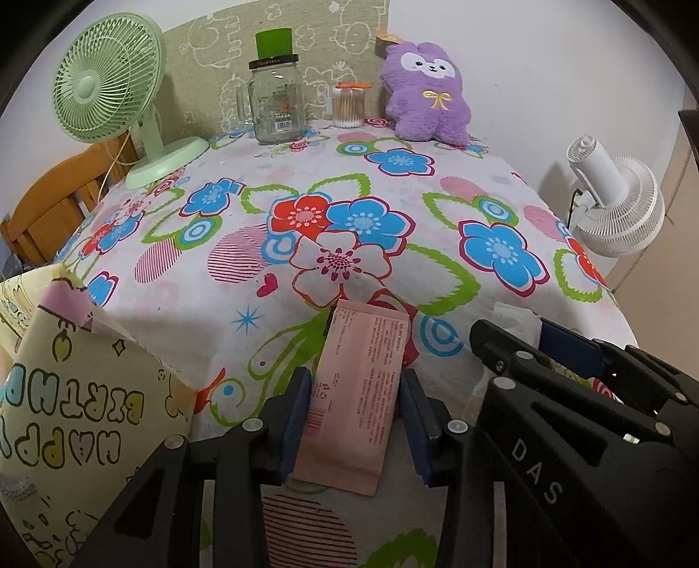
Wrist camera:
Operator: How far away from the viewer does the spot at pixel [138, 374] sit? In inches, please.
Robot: 3 inches.
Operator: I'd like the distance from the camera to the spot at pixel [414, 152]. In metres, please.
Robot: 0.31 metres.
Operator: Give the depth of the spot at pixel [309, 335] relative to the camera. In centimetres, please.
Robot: 14 centimetres.
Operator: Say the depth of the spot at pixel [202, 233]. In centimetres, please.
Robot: 21 centimetres.
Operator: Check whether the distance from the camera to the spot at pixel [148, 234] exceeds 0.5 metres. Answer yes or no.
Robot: No.
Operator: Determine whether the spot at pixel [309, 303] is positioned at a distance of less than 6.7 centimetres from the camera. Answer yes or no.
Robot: No.
